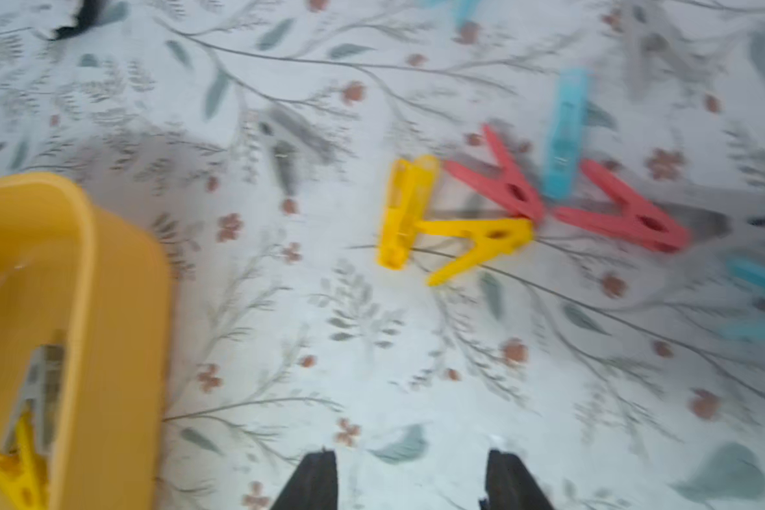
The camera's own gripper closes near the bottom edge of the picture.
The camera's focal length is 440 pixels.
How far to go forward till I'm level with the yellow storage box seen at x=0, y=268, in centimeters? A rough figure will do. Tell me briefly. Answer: Close to 18 centimeters.
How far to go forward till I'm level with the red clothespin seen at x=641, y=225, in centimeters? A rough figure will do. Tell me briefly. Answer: Close to 11 centimeters.
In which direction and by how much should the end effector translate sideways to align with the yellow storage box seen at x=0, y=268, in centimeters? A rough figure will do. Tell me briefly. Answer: 26 centimeters left, approximately.
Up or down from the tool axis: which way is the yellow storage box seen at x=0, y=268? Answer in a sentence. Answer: It's down.
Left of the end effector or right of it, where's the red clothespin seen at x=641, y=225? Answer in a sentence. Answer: It's right for the red clothespin seen at x=641, y=225.
